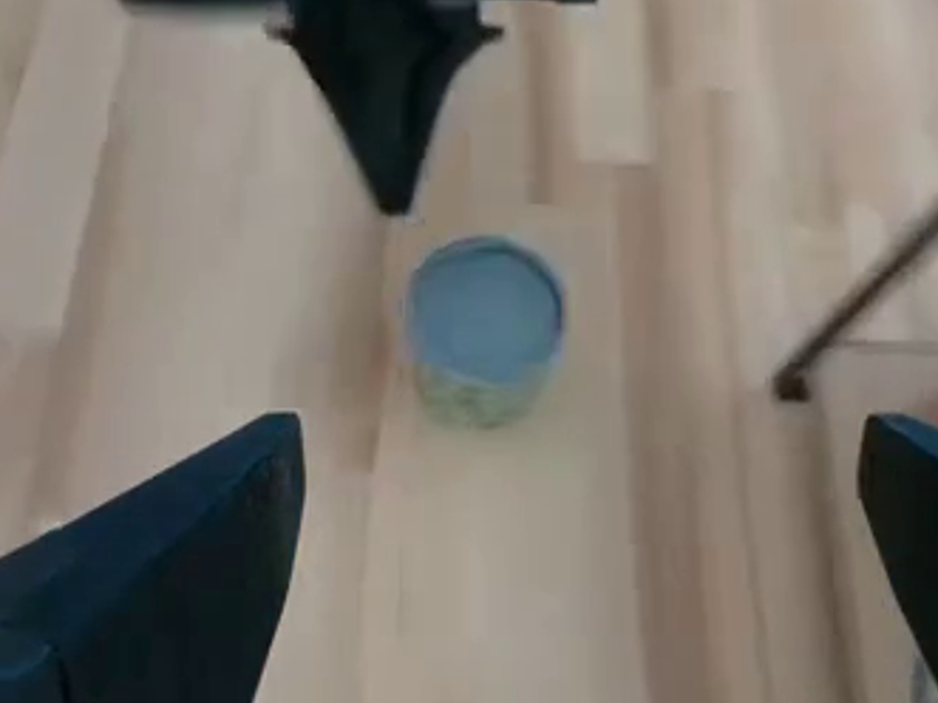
For alignment with the can near <488, 296>, what lateral step should the arm take? 1.9 centimetres left
Would a 50 centimetres advance of the TCP along its approach vector fall short of the can near <488, 296>? True or false? false
